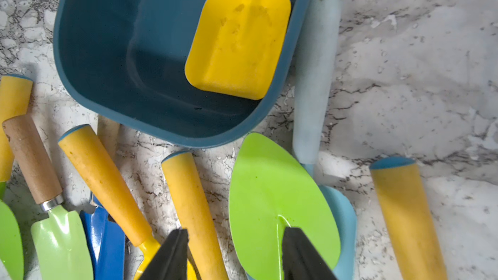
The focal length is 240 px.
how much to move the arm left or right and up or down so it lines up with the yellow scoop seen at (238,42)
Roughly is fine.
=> Pointing the fingers straight at the yellow scoop seen at (238,42) calls for a shift of 6 millimeters to the right and 48 millimeters up.
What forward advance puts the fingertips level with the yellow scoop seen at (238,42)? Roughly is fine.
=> The fingertips would come level with the yellow scoop seen at (238,42) after a forward move of 124 millimeters.
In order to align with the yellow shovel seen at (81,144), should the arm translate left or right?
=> Horizontally, the yellow shovel seen at (81,144) is offset from the gripper to the left.
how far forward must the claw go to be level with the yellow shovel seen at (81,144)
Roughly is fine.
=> The approach depth from the fingertips to the yellow shovel seen at (81,144) is about 91 millimeters.
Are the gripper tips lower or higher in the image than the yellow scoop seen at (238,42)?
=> In the image, the gripper tips appear lower than the yellow scoop seen at (238,42).
